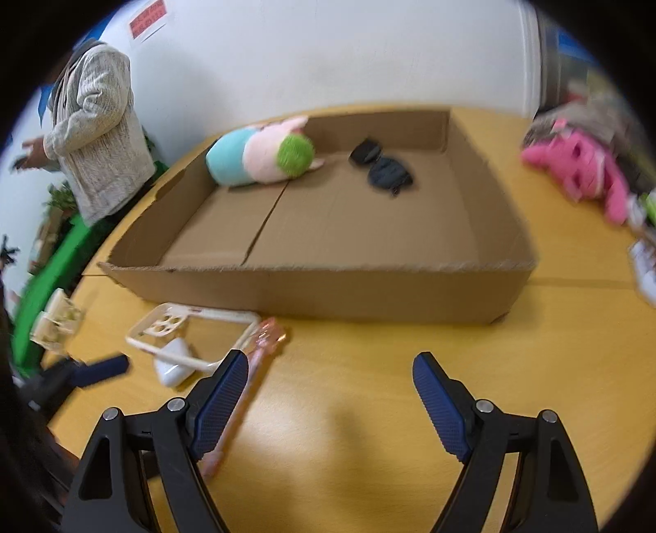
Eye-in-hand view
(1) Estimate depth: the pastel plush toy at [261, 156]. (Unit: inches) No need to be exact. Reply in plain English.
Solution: Depth: 12 in.
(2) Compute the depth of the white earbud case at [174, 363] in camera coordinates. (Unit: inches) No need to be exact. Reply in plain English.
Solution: It's 7 in away.
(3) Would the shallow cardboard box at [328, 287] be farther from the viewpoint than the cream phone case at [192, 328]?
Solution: no
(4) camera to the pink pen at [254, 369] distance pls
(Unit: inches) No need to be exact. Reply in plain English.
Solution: Roughly 7 in.
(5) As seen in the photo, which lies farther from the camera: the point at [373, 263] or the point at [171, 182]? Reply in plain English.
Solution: It would be the point at [171, 182].
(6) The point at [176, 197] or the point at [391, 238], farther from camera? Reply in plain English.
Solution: The farther one is the point at [176, 197].
